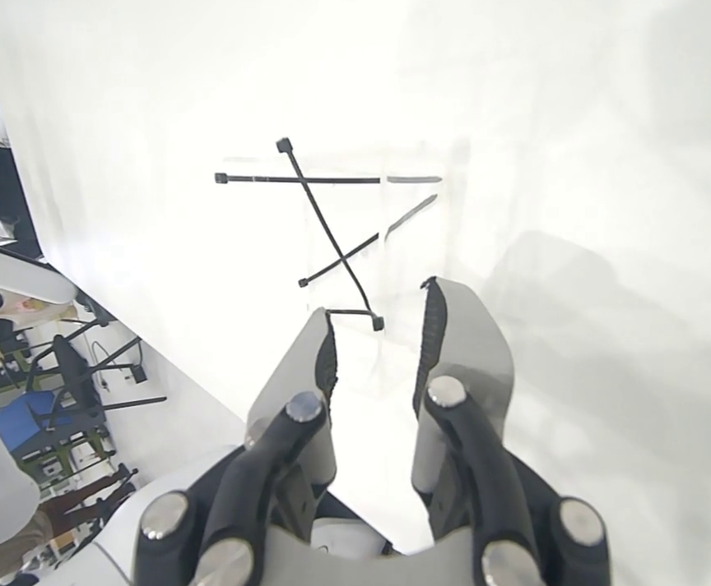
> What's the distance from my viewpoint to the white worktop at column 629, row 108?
Its depth is about 10.5 cm.
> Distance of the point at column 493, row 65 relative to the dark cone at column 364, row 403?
The camera can't see the dark cone from here.
